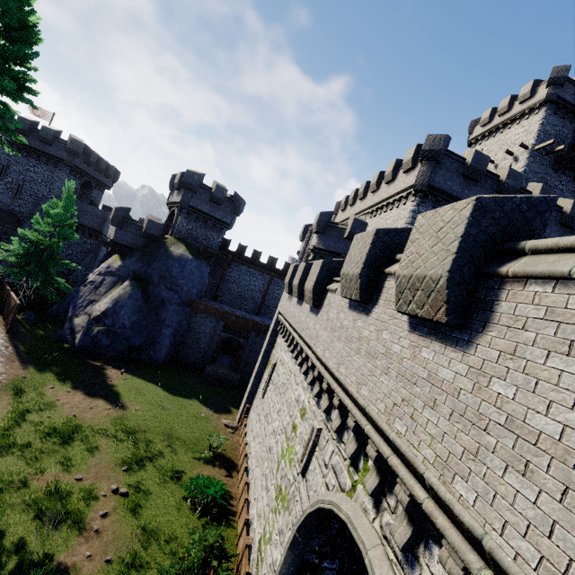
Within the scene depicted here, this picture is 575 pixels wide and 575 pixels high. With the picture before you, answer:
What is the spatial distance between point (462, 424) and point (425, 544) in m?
1.92

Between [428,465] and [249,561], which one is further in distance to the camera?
[249,561]

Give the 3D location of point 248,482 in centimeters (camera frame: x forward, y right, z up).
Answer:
(1309, -178, -885)

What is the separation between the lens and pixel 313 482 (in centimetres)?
754

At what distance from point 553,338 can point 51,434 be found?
18.0 m

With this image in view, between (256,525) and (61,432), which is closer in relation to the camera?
(256,525)

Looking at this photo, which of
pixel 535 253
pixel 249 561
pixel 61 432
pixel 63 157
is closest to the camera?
pixel 535 253

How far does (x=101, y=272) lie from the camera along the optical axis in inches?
985

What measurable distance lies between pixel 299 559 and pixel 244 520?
519 centimetres

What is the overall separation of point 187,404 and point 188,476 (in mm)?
6326

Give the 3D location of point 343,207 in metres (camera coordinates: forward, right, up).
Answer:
(36.56, 7.14, 10.23)

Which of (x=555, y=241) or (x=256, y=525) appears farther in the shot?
(x=256, y=525)

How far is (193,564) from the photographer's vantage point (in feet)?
29.3

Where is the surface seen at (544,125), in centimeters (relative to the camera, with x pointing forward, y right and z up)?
(2809, 2506, 1585)

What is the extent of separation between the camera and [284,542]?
25.8ft

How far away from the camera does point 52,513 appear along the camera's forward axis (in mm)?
8945

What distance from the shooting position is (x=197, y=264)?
2730 centimetres

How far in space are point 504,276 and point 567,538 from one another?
255cm

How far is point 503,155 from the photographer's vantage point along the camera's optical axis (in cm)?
3131

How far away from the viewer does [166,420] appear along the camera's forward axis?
17.0 metres

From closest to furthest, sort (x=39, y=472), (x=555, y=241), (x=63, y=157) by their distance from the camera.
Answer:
(x=555, y=241) → (x=39, y=472) → (x=63, y=157)

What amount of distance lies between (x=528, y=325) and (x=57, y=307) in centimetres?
3274

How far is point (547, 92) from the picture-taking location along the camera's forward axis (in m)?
27.9
